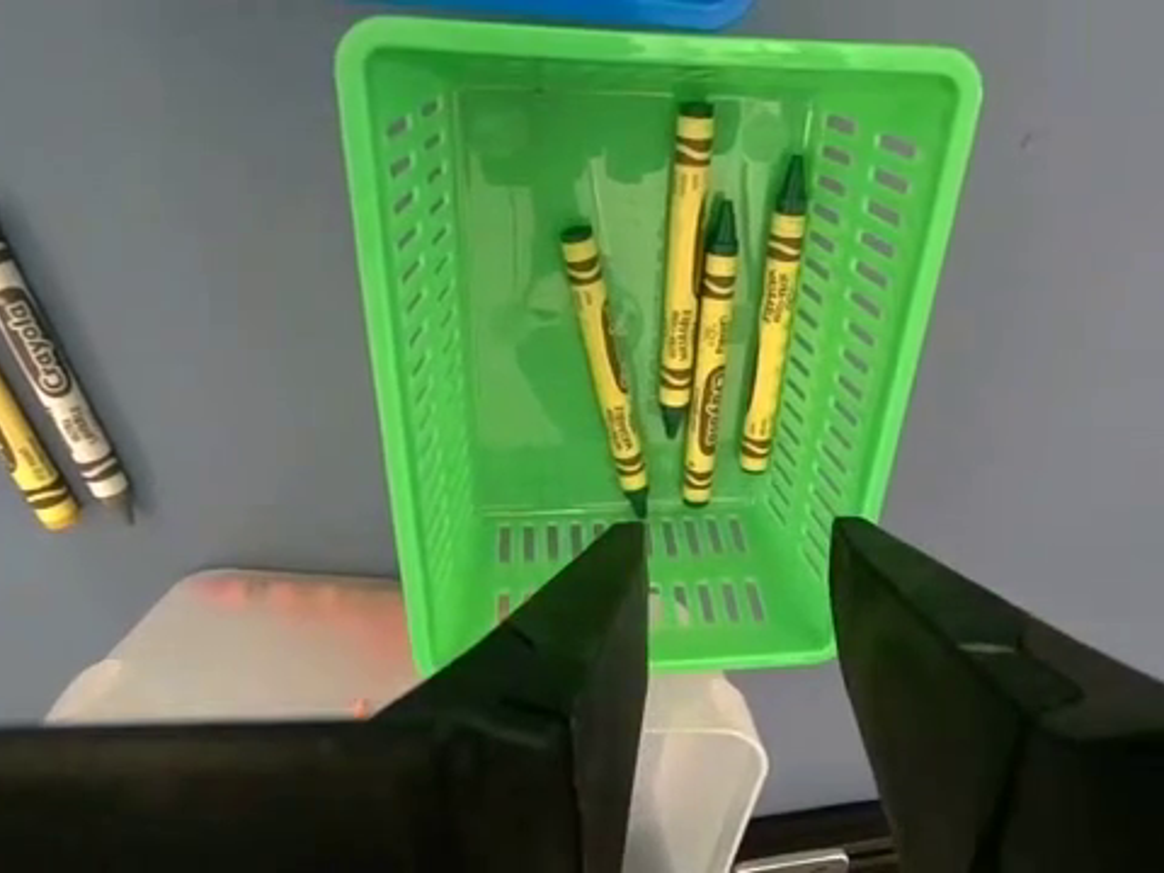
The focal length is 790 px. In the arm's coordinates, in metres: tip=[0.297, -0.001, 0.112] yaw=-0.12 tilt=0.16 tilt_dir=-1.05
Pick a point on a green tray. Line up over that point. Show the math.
Green tray: pixel (653, 340)
Going straight down, the gripper lands at: (657, 304)
Offset right in the picture ~ -0.001 m
Offset up in the picture ~ -0.012 m
Picture right, in the arm's axes = (cos(yaw), sin(yaw)) = (cos(-0.12), sin(-0.12)) = (0.993, -0.120)
Picture up, in the arm's axes = (-sin(yaw), cos(yaw)) = (0.120, 0.993)
Move = offset right * picture right + offset up * picture up = -0.001 * (0.993, -0.120) + (-0.012) * (0.120, 0.993) = (-0.002, -0.012) m
New position = tip + move = (0.297, -0.001) + (-0.002, -0.012) = (0.295, -0.013) m
Length of the move = sqrt((-0.002)**2 + (-0.012)**2) = 0.012 m
Lined up already (within 0.02 m)? 0.012 < 0.02, so yes
